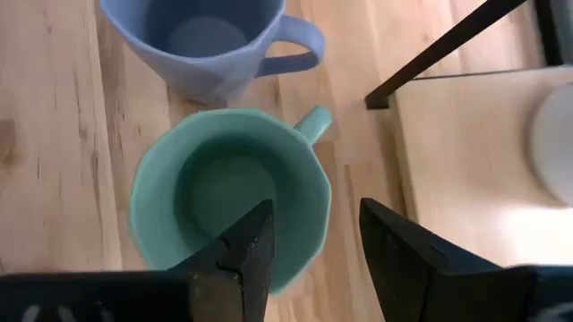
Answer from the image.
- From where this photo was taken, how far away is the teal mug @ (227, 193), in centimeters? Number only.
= 20.5
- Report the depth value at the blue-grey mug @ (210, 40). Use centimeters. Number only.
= 22.6
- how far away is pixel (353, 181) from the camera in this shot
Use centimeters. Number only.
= 24.3
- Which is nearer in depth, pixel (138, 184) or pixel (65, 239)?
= pixel (138, 184)
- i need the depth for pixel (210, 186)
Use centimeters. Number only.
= 20.3
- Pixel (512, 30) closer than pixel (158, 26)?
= No
